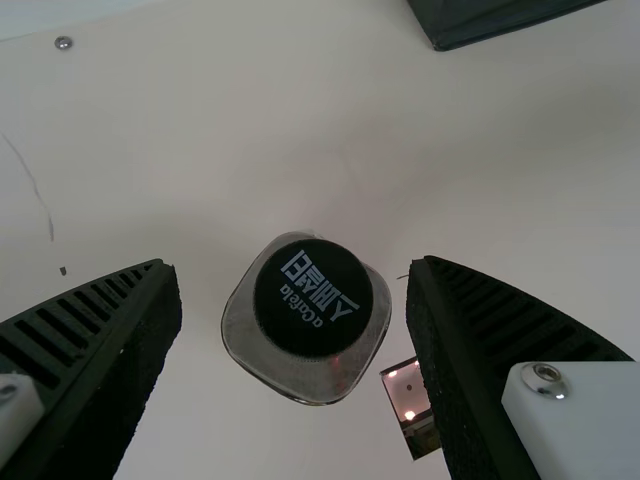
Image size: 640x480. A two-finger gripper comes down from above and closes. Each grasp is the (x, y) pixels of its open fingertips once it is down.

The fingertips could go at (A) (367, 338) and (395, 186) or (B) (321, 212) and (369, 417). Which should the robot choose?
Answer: B

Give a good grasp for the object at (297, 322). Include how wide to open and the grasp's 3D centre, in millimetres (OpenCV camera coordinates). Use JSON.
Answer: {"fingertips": [[263, 404], [342, 230]], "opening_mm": 74, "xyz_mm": [-6, 31, 153]}

